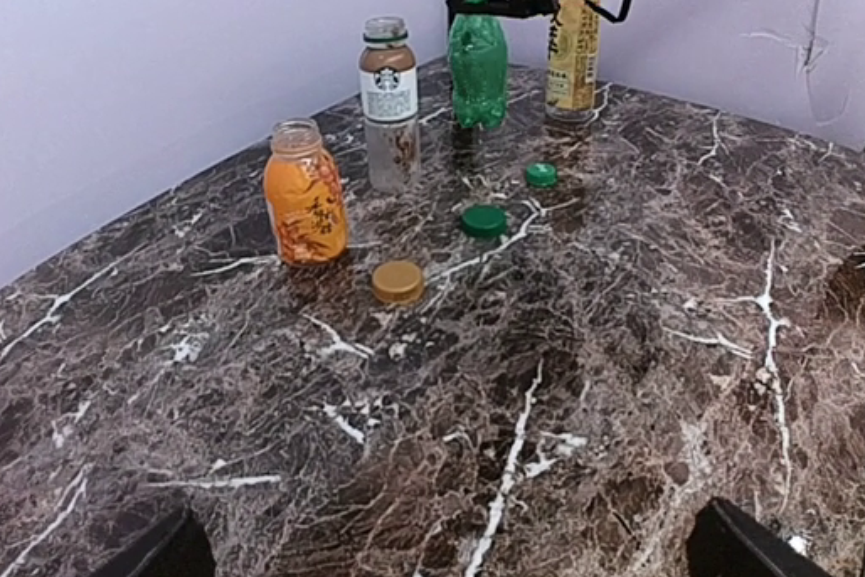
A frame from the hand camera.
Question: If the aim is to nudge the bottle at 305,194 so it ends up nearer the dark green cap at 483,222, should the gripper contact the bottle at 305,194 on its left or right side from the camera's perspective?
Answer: left

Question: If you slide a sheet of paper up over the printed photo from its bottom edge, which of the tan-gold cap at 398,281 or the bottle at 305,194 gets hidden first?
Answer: the tan-gold cap

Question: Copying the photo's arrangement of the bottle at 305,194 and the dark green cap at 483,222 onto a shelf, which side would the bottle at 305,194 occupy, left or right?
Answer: left

